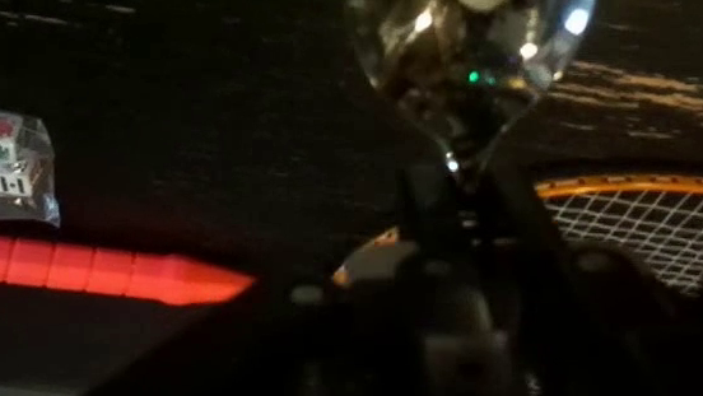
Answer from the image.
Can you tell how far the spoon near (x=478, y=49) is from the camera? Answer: 6 in
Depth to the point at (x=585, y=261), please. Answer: 5 in
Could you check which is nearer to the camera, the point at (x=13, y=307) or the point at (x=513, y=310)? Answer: the point at (x=513, y=310)
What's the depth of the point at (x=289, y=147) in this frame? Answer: 16 in
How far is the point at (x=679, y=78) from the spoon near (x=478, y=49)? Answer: 9 in
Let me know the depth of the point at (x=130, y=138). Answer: 16 in
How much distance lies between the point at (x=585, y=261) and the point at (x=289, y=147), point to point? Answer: 11 in
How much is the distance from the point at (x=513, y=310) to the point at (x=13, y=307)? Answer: 17 in
